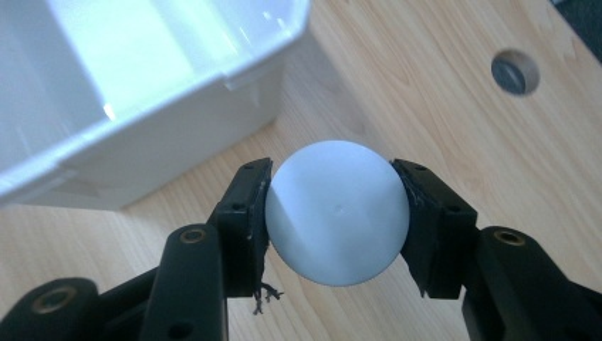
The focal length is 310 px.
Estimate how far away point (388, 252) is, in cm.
8.3
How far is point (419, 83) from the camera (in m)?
0.283
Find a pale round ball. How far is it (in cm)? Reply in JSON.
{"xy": [337, 212], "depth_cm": 8.3}
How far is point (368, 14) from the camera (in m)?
0.293
